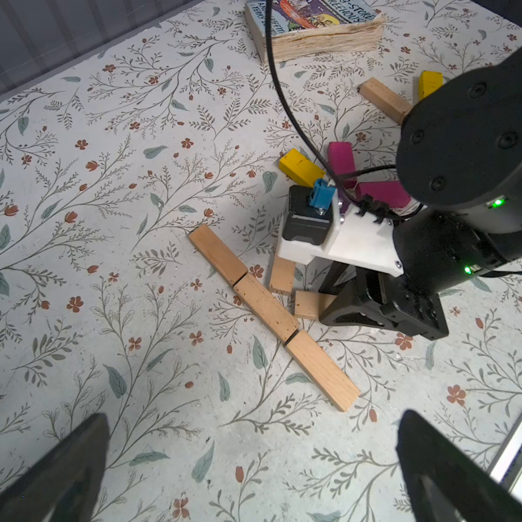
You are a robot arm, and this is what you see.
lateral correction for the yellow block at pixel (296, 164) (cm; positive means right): 5.7
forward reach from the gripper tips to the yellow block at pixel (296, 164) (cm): 31.9
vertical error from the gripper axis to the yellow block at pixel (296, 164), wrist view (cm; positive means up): 2.2
